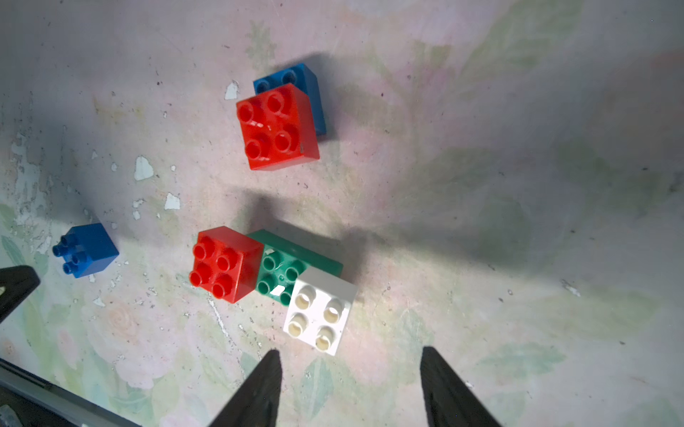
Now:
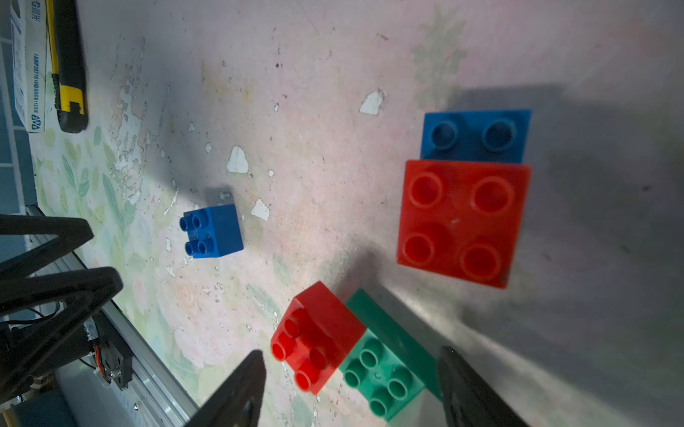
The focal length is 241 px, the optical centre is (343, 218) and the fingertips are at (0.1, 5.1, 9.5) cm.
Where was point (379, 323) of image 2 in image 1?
[276, 242]
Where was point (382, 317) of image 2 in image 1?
[279, 240]
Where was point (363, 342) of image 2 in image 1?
[265, 256]
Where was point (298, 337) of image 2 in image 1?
[207, 258]
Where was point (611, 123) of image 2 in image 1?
[355, 65]
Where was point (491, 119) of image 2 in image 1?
[283, 72]
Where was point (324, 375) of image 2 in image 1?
[238, 286]
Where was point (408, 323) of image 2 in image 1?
[299, 239]
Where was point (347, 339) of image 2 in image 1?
[250, 255]
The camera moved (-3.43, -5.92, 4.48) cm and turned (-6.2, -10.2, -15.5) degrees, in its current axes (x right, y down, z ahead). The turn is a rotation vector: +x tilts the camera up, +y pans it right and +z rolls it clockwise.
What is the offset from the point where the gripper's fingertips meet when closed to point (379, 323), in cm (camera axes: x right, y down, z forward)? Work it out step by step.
In image 1: (276, 242)
Lens distortion: small
With the camera's turn undone = (276, 242) rotated by (6.2, 10.2, 15.5) degrees = (320, 203)
Parallax in y = 203 − 323 = -120 px
Pixels from centre = 203 − 218 = -15 px
Depth = (focal length × move down − pixels from centre × move ahead) / parallax = (241 × (-5.92) − (-15) × 4.48) / (-120) = (-1426.72 − (-67.2)) / (-120) = -1359.52 / (-120) = 11.3 cm
Right of the camera ≈ 1.7 cm
Down from the camera ≈ 4.6 cm
From the fingertips = (right, down, depth) − fingertips = (1.7, 4.6, 11.3) − (0.1, 5.1, 9.5) = (1.6, -0.5, 1.8) cm
Would the fingertips close on that exact spot? no
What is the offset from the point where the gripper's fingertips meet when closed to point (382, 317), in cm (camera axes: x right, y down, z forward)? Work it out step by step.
In image 1: (279, 240)
Lens distortion: small
With the camera's turn undone = (279, 240) rotated by (6.2, 10.2, 15.5) degrees = (323, 202)
Parallax in y = 202 − 317 = -115 px
Pixels from centre = 202 − 218 = -16 px
Depth = (focal length × move down − pixels from centre × move ahead) / parallax = (241 × (-5.92) − (-16) × 4.48) / (-115) = (-1426.72 − (-71.68)) / (-115) = -1355.04 / (-115) = 11.8 cm
Right of the camera ≈ 1.9 cm
Down from the camera ≈ 4.5 cm
From the fingertips = (right, down, depth) − fingertips = (1.9, 4.5, 11.8) − (0.1, 5.1, 9.5) = (1.8, -0.6, 2.3) cm
Would the fingertips close on that exact spot? no
